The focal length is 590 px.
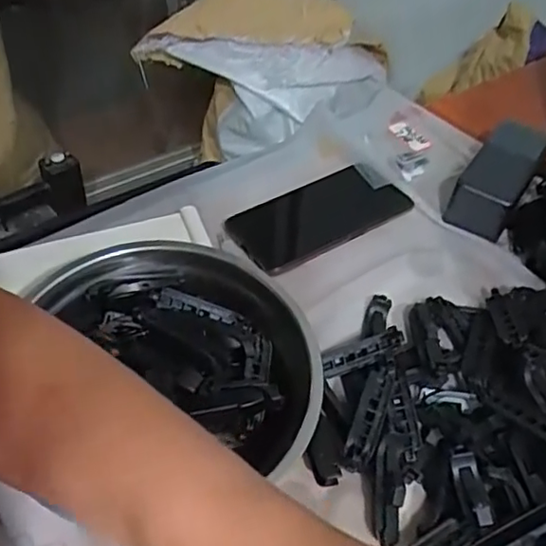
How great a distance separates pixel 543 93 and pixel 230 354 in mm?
624

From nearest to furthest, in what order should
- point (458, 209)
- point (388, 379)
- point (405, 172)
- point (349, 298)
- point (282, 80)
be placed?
point (388, 379)
point (349, 298)
point (458, 209)
point (405, 172)
point (282, 80)

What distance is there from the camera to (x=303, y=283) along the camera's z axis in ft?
1.621

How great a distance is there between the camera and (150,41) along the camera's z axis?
1066 millimetres

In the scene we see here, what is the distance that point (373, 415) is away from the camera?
1.310ft

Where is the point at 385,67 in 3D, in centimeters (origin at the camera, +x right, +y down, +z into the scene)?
(22.5, -41.5, 123.7)

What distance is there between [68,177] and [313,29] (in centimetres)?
56.4

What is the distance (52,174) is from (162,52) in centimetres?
31.3

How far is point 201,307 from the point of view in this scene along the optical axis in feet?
1.371

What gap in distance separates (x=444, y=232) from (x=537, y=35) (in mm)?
473

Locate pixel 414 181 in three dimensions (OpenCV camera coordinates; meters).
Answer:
(0.138, -0.089, 0.598)

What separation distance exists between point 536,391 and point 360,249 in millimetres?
184

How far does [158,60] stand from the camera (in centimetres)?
115.1

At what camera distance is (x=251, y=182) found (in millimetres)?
569

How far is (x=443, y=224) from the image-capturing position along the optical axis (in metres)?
0.559

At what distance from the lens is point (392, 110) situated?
65.6 cm

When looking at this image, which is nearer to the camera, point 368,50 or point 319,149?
point 319,149

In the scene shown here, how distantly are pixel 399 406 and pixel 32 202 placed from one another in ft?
3.243

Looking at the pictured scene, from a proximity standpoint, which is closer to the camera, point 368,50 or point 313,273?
point 313,273

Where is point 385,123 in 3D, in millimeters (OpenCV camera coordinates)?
(116, -156, 637)

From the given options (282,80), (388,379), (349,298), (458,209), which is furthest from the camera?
(282,80)

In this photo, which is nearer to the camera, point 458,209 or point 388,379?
point 388,379

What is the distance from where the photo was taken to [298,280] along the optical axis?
0.497 meters
